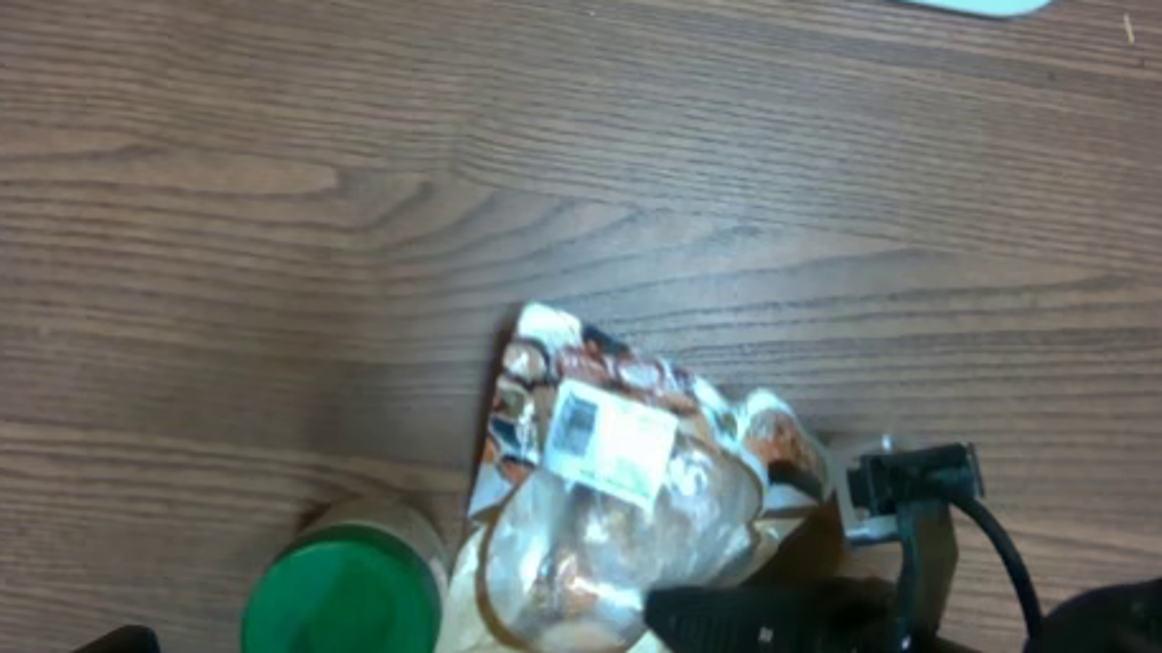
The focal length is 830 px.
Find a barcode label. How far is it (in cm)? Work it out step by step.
Pixel: (611, 438)
Edges: (553, 424), (666, 463)
Apparent span = √((666 − 553)² + (463 − 424)²) = 120 px
Actual span ≈ 5.1 cm
Depth = focal length × actual span ÷ apparent span = 830 × 5.1 ÷ 120 = 35.3 cm
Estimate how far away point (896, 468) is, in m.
0.29
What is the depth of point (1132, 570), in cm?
40.0
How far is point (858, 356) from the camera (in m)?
0.38
